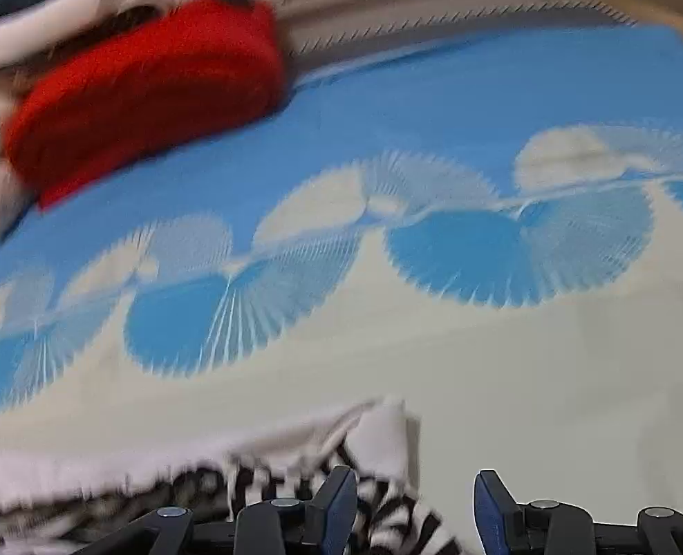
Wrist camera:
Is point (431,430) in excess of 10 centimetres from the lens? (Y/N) Y
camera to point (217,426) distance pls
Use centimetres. About 38.9 centimetres
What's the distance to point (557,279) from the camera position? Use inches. About 15.7 inches
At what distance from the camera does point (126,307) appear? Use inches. About 22.5 inches
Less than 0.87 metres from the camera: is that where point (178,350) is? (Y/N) Y
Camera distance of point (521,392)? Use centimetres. About 32.4 centimetres
